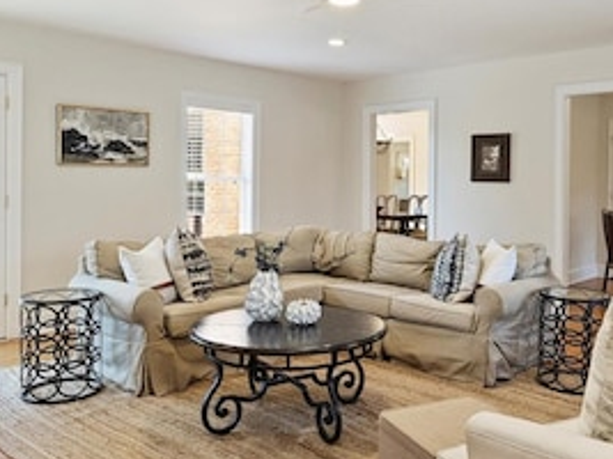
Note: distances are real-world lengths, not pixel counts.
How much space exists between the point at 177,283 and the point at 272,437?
138 cm

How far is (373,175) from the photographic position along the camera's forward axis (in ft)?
23.9

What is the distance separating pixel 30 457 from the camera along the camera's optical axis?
306 cm

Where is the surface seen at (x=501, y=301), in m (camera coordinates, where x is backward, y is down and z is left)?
(-3.93, 0.44, -1.21)

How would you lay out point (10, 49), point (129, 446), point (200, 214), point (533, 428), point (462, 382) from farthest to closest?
point (200, 214), point (10, 49), point (462, 382), point (129, 446), point (533, 428)

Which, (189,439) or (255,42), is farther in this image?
(255,42)

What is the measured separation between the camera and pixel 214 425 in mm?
3325

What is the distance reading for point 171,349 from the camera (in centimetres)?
390

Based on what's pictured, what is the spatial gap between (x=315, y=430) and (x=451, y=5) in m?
2.75

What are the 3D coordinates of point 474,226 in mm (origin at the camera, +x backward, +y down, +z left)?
(-6342, -45, -1680)

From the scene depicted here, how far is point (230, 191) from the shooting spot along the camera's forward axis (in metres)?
6.73

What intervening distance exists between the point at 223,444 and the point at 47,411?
1090 mm

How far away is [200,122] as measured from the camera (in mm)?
6502

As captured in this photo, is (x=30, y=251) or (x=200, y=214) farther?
(x=200, y=214)

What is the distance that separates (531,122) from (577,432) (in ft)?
15.5

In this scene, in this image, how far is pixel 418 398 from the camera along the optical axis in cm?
371

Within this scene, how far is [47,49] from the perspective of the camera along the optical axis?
17.0 feet

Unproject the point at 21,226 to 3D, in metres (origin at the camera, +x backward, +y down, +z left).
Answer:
(-5.17, -0.04, 2.12)

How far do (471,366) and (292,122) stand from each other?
12.5ft

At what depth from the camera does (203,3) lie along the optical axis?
4244 mm

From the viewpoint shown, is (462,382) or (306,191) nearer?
(462,382)

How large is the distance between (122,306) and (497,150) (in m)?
3.79

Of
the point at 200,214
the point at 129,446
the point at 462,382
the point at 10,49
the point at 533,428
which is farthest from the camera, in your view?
the point at 200,214
